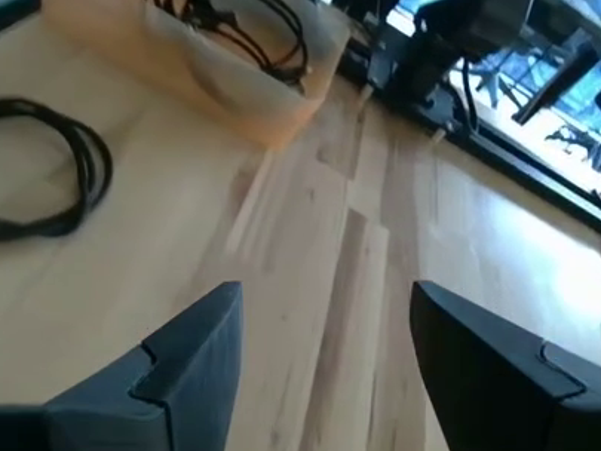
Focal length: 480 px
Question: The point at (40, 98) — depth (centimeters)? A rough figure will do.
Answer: The depth is 35 centimeters.

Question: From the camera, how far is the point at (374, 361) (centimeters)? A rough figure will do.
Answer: I'd say 35 centimeters.

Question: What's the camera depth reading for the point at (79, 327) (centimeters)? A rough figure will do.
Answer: It's about 26 centimeters away.

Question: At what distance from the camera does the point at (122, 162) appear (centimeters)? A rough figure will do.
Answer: Somewhere near 35 centimeters.

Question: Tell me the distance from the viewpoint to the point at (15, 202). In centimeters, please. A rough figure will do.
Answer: It's about 29 centimeters away.

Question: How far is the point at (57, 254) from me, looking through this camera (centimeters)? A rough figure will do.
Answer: About 28 centimeters from the camera.

